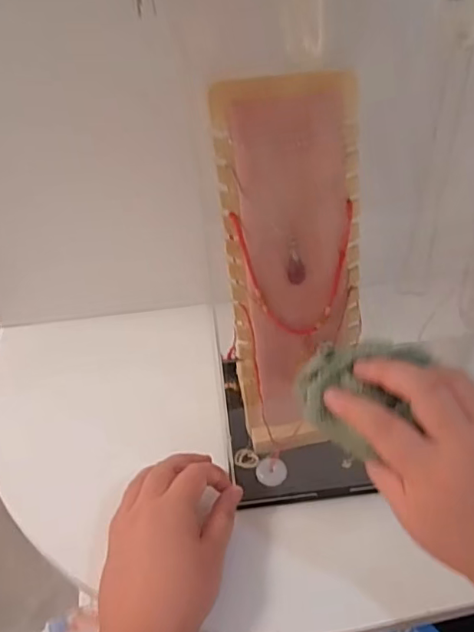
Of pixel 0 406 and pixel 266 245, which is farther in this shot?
pixel 0 406

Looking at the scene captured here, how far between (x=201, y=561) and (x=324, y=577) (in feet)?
0.31

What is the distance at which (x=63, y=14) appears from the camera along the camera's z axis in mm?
436

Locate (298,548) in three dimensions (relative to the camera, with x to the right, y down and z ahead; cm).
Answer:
(4.6, 16.9, 39.7)

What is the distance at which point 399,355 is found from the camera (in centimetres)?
29.1

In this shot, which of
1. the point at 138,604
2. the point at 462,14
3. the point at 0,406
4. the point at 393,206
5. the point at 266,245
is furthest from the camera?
the point at 393,206

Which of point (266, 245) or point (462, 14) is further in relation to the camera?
point (462, 14)

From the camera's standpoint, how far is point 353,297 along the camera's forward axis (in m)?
0.41

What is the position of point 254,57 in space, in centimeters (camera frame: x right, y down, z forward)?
(1.7, -21.9, 47.8)

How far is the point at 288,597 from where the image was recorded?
0.37 meters

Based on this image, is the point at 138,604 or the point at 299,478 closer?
the point at 138,604

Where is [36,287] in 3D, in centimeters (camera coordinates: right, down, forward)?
(-18.1, -2.6, 53.3)

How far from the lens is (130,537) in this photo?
368 millimetres

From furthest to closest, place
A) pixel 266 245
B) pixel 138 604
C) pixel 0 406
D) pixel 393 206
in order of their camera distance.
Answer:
pixel 393 206 > pixel 0 406 > pixel 266 245 > pixel 138 604

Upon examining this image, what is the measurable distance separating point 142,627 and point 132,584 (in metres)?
0.03

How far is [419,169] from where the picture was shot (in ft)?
1.70

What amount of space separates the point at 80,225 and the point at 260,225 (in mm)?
210

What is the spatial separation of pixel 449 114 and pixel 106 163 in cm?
30.2

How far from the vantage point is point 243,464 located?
1.473 feet

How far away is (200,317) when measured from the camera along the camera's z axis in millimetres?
550

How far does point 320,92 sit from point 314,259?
10.7 cm

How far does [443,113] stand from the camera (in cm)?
47.9

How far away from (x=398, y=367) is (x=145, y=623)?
21.0 centimetres
